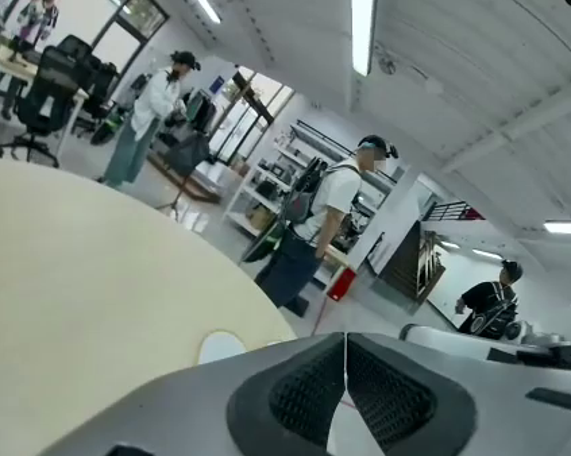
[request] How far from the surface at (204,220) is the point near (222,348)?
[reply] Approximately 2.84 m
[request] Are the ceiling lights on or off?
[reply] Switched on
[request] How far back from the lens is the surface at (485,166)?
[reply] Approximately 1.93 m
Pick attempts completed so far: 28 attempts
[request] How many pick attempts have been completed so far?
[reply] 28 pick attempts have been completed so far.
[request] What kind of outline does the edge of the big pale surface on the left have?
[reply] Its edge is curved and rounded.
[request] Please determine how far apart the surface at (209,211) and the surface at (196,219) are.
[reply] Approximately 0.54 m
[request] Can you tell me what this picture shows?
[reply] It is a tilted view of a bright indoor workspace where several people wearing headgear stand or walk around, with a pale round-edged surface and dark gripper jaws in the foreground.
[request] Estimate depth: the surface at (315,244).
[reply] Approximately 1.30 m
